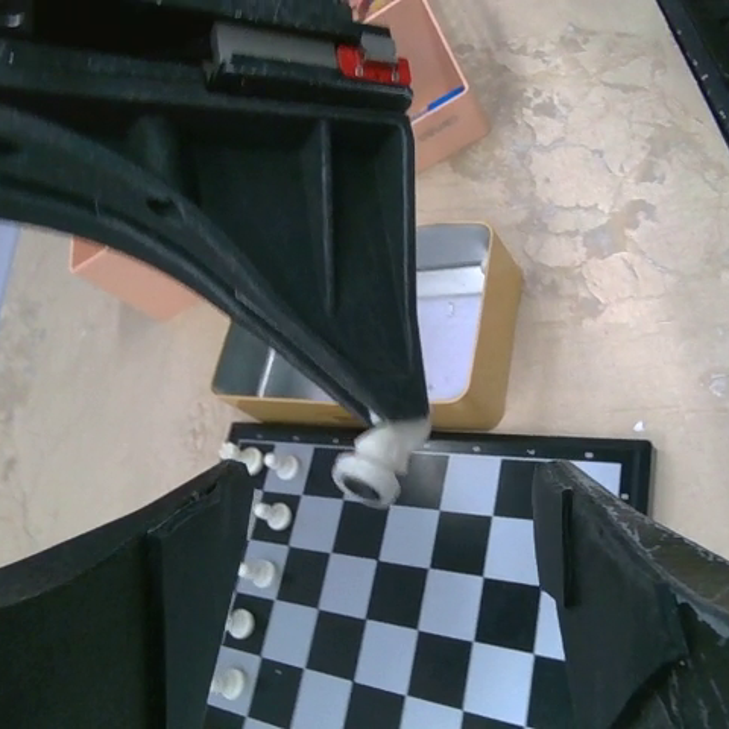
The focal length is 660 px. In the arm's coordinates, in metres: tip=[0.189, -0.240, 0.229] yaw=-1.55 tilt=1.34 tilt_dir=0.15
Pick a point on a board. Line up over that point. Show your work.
Board: at (403, 638)
Where the gripper would land: (626, 601)
Error right in the image ≈ -0.111 m
Error up in the image ≈ -0.015 m
Image right, in the arm's axes = (cos(yaw), sin(yaw)) = (cos(-1.55), sin(-1.55)) = (0.021, -1.000)
Image up, in the arm's axes = (-sin(yaw), cos(yaw)) = (1.000, 0.021)
Move = error right × image right + error up × image up = -0.111 × (0.021, -1.000) + (-0.015) × (1.000, 0.021) = (-0.017, 0.111) m
New position = tip + move = (0.189, -0.240) + (-0.017, 0.111) = (0.172, -0.129) m
Distance to move = √((-0.017)² + 0.111²) = 0.112 m
Lined up before moving (within 0.02 m)? 0.112 ≥ 0.02, so no
